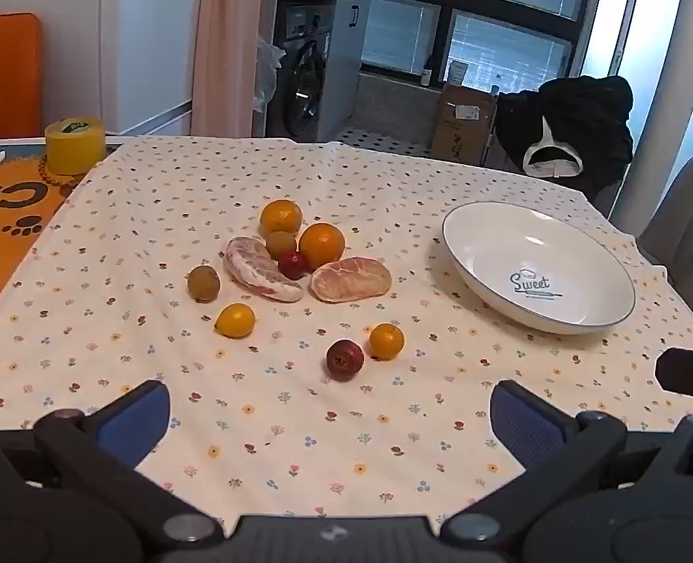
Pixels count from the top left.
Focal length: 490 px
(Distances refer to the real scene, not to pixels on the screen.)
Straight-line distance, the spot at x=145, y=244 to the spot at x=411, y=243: 26 cm.
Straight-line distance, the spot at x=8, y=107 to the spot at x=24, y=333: 86 cm.
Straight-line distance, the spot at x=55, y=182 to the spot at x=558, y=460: 58 cm.
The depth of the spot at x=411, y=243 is 49 cm.
